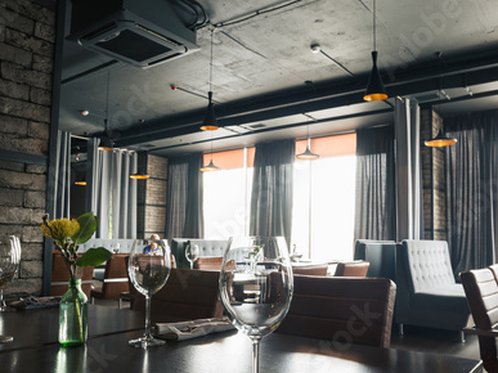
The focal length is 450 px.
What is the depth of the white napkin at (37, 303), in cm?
145.6
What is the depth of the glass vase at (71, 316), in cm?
91.2
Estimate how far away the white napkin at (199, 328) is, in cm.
102.8
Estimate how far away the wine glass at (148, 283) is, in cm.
97.0
